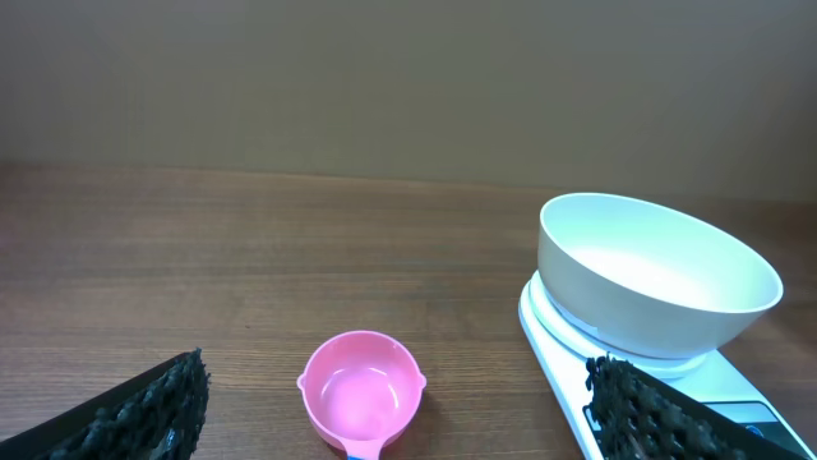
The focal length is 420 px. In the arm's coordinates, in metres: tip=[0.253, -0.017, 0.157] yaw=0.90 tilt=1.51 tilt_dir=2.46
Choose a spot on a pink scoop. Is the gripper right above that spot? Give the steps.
Pink scoop: pixel (361, 382)
Going straight down, the gripper lands: below the image
Offset right in the image ≈ -0.017 m
Offset up in the image ≈ 0.129 m
Image right, in the arm's axes = (cos(yaw), sin(yaw)) = (cos(0.90), sin(0.90)) = (0.622, 0.783)
Image up, in the arm's axes = (-sin(yaw), cos(yaw)) = (-0.783, 0.622)
Move = offset right × image right + offset up × image up = -0.017 × (0.622, 0.783) + 0.129 × (-0.783, 0.622) = (-0.112, 0.067) m
New position = tip + move = (0.253, -0.017) + (-0.112, 0.067) = (0.141, 0.050) m
Distance to move = √((-0.112)² + 0.067²) = 0.131 m
Lined up (within 0.02 m)? 0.131 ≥ 0.02, so no
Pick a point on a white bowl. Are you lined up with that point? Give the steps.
White bowl: pixel (656, 281)
Going straight down, the gripper lands: below the image
Offset right in the image ≈ 0.236 m
Offset up in the image ≈ 0.233 m
Image right, in the arm's axes = (cos(yaw), sin(yaw)) = (cos(0.90), sin(0.90)) = (0.622, 0.783)
Image up, in the arm's axes = (-sin(yaw), cos(yaw)) = (-0.783, 0.622)
Move = offset right × image right + offset up × image up = 0.236 × (0.622, 0.783) + 0.233 × (-0.783, 0.622) = (-0.036, 0.330) m
New position = tip + move = (0.253, -0.017) + (-0.036, 0.330) = (0.217, 0.313) m
Distance to move = √((-0.036)² + 0.330²) = 0.332 m
Lined up (within 0.02 m)? 0.332 ≥ 0.02, so no
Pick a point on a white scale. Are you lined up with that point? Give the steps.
White scale: pixel (705, 376)
Going straight down, the gripper lands: below the image
Offset right in the image ≈ 0.236 m
Offset up in the image ≈ 0.146 m
Image right, in the arm's axes = (cos(yaw), sin(yaw)) = (cos(0.90), sin(0.90)) = (0.622, 0.783)
Image up, in the arm's axes = (-sin(yaw), cos(yaw)) = (-0.783, 0.622)
Move = offset right × image right + offset up × image up = 0.236 × (0.622, 0.783) + 0.146 × (-0.783, 0.622) = (0.032, 0.276) m
New position = tip + move = (0.253, -0.017) + (0.032, 0.276) = (0.285, 0.259) m
Distance to move = √(0.032² + 0.276²) = 0.278 m
Lined up (within 0.02 m)? 0.278 ≥ 0.02, so no
